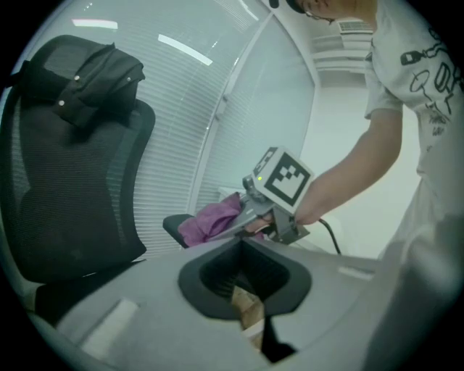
The purple cloth, length end to end (centimeters)? Answer: 11.4
What distance separates the purple cloth from the camera (centimeters)? Answer: 15.6
